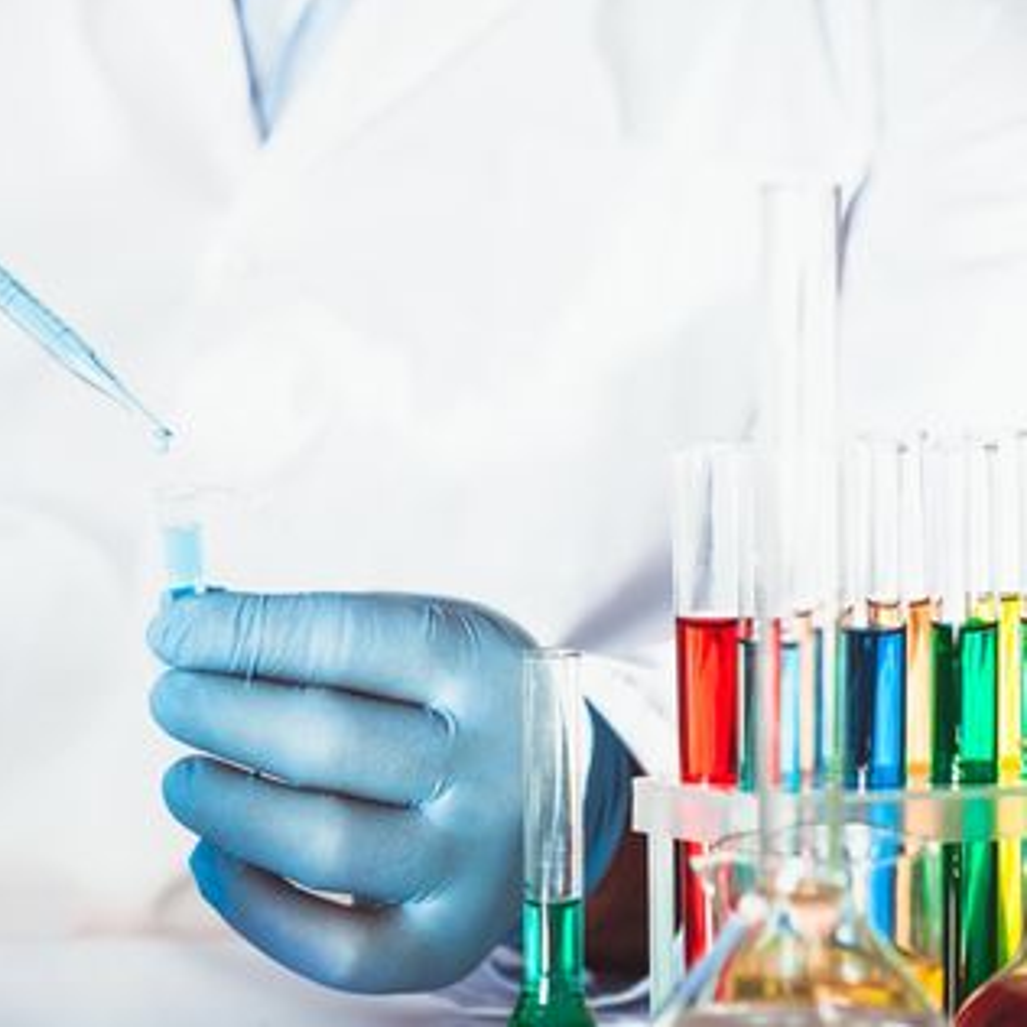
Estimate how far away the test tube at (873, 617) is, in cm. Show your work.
Opposite edges: (873, 444), (873, 791)
Real size ~ 8.1 cm
Apparent size = 791 - 444 = 347 px
Focal length ~ 3680 px
Depth = focal length * real size / apparent size = 3680 * 8.1 / 347 = 85.9 cm
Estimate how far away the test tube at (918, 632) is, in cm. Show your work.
Opposite edges: (913, 433), (922, 788)
Real size ~ 8.4 cm
Apparent size = sqrt((922 - 913)**2 + (788 - 433)**2) = 355 px
Depth = focal length * real size / apparent size = 3680 * 8.4 / 355 = 87.1 cm
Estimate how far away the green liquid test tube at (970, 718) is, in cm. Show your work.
Opposite edges: (977, 438), (974, 988)
Real size ~ 13.0 cm
Apparent size = sqrt((977 - 974)**2 + (988 - 438)**2) = 550 px
Depth = focal length * real size / apparent size = 3680 * 13.0 / 550 = 87.0 cm
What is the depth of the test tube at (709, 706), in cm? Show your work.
Opposite edges: (702, 447), (702, 951)
Real size ~ 11.7 cm
Apparent size = 951 - 447 = 504 px
Depth = focal length * real size / apparent size = 3680 * 11.7 / 504 = 85.4 cm
